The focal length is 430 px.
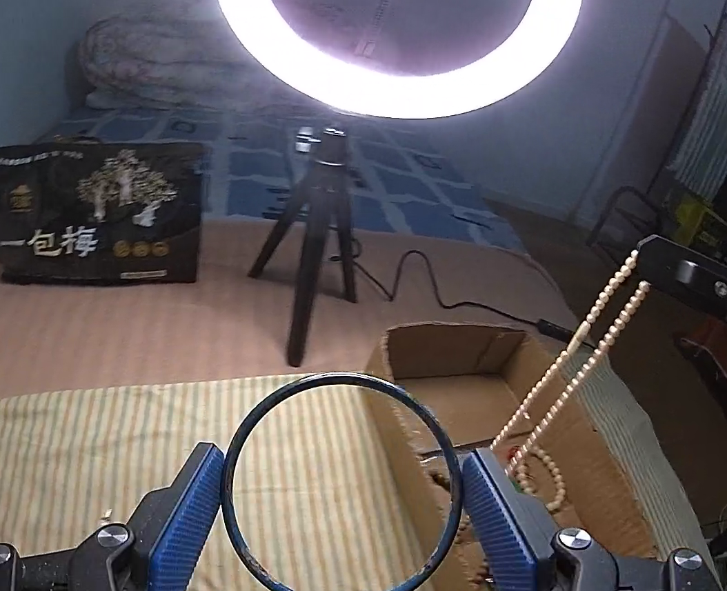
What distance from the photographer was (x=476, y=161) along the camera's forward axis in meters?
1.819

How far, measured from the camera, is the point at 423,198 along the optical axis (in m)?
0.816

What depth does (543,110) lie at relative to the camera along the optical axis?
169.2 cm

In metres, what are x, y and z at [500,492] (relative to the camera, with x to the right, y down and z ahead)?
(0.033, 0.046, 0.090)

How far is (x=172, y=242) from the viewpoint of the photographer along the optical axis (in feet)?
1.246

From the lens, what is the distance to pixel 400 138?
115.5cm

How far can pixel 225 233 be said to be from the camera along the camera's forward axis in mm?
509

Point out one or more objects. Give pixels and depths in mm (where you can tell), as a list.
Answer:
- cardboard box [565, 453]: 336 mm
- thin blue bangle [270, 579]
- black tripod [315, 239]: 354 mm
- ring light [397, 12]
- black printed bag [94, 214]: 345 mm
- necklace [604, 348]

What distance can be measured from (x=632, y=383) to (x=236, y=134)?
129.9 cm

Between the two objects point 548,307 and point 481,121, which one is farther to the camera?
point 481,121

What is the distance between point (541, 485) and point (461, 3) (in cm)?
39.0

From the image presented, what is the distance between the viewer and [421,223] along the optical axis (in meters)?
0.704

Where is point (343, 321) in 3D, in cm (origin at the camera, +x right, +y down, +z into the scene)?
(-2.1, 2.7, 44.1)

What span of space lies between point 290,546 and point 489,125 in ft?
6.017

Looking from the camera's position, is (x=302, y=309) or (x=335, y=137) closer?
(x=335, y=137)

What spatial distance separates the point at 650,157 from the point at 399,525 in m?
2.462

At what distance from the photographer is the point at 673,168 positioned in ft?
4.873

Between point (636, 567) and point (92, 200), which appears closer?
point (636, 567)
